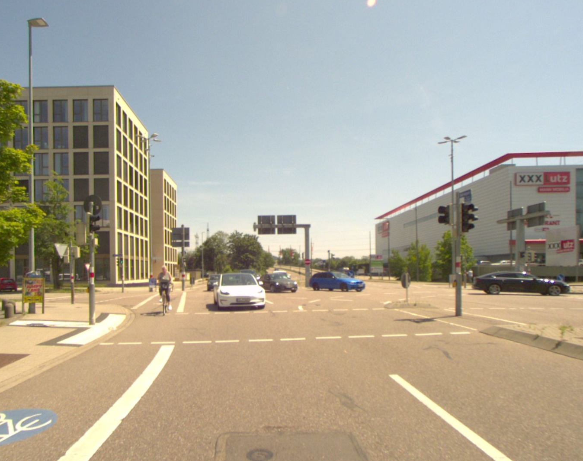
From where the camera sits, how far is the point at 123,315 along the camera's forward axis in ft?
45.6

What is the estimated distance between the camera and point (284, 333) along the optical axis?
9630 millimetres

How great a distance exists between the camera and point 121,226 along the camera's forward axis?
52887mm

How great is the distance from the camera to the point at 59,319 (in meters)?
12.0

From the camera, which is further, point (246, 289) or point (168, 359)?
point (246, 289)

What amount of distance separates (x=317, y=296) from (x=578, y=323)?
519 inches

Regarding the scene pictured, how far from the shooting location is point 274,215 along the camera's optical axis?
124ft

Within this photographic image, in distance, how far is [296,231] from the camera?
37794 millimetres

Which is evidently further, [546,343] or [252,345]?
[252,345]

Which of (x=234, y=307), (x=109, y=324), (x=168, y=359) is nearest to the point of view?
(x=168, y=359)

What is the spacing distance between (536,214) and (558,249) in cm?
1910

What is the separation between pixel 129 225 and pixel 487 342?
55161mm

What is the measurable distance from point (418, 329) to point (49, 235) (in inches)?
1470

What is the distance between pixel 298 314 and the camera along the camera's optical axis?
13.9m

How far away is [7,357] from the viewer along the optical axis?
6.73 m

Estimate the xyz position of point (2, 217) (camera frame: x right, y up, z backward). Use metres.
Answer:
(-7.22, 0.35, -9.12)

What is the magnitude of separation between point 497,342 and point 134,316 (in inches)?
454

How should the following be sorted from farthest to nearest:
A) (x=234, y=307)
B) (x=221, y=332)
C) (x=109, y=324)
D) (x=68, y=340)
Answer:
(x=234, y=307) → (x=109, y=324) → (x=221, y=332) → (x=68, y=340)

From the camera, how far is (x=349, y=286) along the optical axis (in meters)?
27.9

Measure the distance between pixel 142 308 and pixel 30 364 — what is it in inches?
437

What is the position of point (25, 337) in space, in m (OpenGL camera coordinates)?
(-6.53, -2.59, -8.71)

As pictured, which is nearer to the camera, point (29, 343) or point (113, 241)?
point (29, 343)

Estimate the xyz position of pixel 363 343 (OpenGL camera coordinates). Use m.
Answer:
(1.46, -2.39, -8.25)
